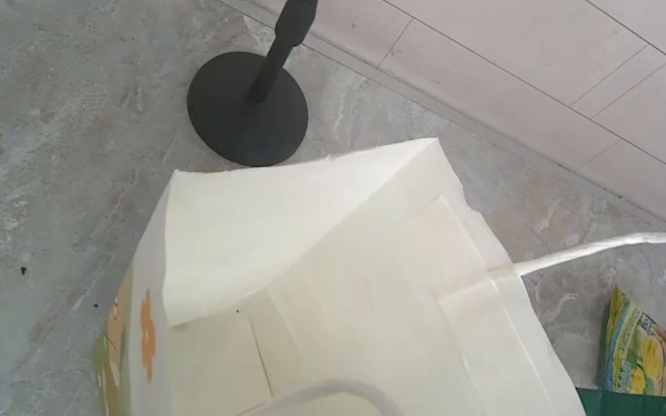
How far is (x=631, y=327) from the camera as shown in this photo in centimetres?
56.6

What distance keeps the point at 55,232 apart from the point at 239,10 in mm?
266

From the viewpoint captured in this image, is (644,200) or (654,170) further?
(644,200)

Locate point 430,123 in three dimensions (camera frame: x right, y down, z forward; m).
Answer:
(0.115, -0.093, 0.583)

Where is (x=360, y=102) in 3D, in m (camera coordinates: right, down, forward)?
(0.031, -0.109, 0.552)

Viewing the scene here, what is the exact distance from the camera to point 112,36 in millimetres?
467

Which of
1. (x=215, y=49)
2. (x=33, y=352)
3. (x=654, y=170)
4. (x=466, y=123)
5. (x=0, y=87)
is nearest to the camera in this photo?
(x=33, y=352)

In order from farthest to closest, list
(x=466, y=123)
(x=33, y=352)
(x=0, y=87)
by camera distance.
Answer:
(x=466, y=123)
(x=0, y=87)
(x=33, y=352)

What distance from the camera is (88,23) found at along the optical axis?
0.463m

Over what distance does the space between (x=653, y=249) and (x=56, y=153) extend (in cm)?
70.6

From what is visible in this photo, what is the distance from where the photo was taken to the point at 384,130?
1.808 feet

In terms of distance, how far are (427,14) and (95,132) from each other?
33.7cm

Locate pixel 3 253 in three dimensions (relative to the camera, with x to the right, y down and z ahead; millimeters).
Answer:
(-217, 25, 382)

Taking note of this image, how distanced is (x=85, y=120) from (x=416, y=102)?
1.100ft

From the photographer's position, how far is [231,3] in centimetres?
53.0

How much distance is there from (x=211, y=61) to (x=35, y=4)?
0.471 feet

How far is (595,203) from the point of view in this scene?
2.155ft

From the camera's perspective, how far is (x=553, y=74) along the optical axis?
56.3cm

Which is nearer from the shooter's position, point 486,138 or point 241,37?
point 241,37

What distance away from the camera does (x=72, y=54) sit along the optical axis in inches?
17.59

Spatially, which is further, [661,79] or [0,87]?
[661,79]

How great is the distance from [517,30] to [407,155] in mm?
377

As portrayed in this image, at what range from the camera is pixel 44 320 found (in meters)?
0.377
